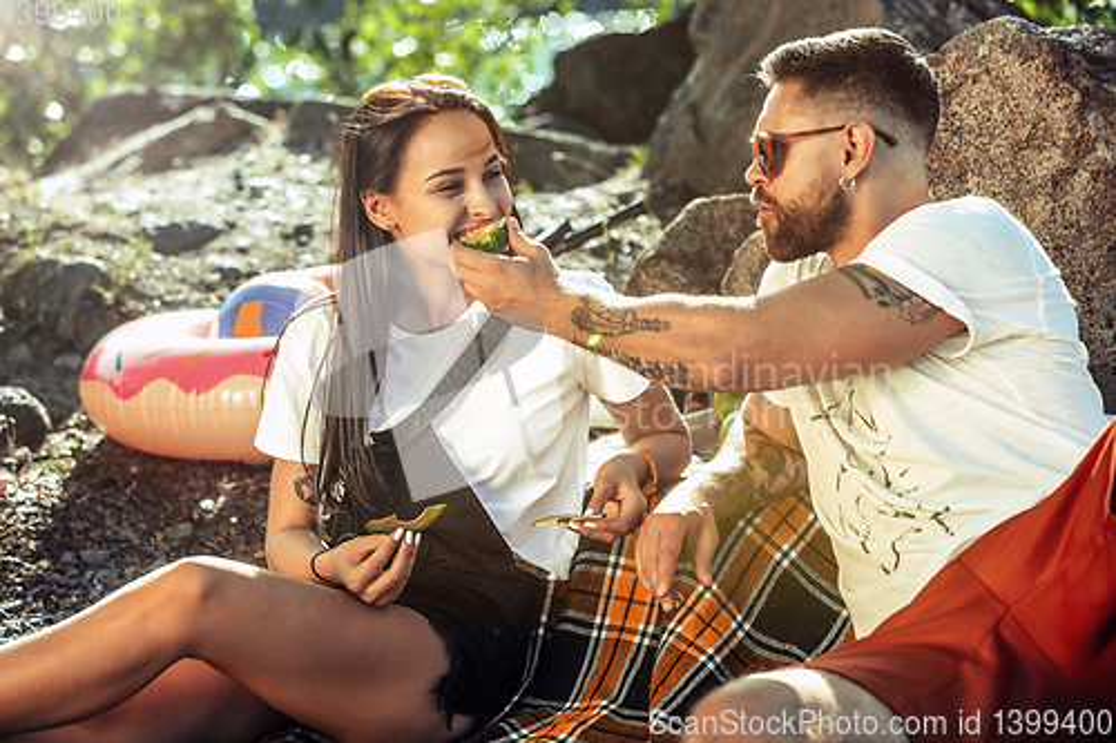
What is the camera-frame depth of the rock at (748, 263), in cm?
437.9
